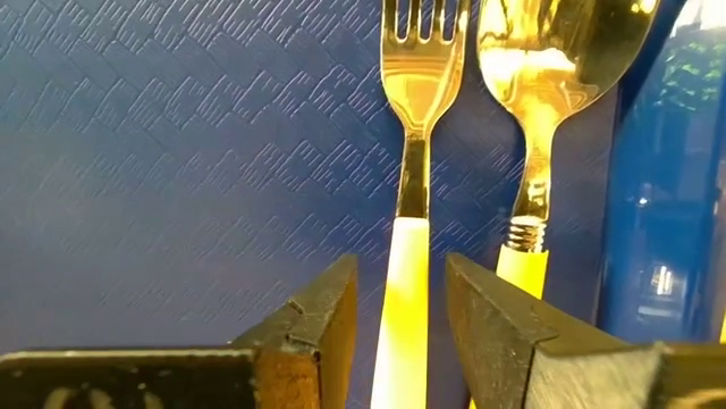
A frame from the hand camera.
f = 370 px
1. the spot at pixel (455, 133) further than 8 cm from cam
Yes.
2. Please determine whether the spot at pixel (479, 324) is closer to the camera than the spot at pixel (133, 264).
Yes.
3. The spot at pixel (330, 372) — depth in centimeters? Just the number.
6.7
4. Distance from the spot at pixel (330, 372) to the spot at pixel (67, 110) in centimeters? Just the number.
12.9
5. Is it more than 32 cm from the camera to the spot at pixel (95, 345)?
No.
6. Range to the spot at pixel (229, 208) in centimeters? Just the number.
12.7
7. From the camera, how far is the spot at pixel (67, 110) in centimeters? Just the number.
12.5
